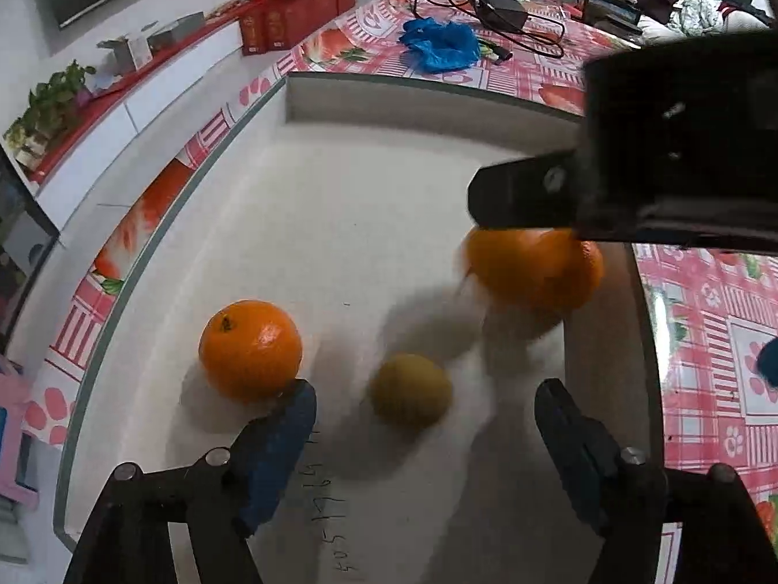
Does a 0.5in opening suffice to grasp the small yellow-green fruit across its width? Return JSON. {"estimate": false}
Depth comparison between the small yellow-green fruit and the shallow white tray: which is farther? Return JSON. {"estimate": "shallow white tray"}
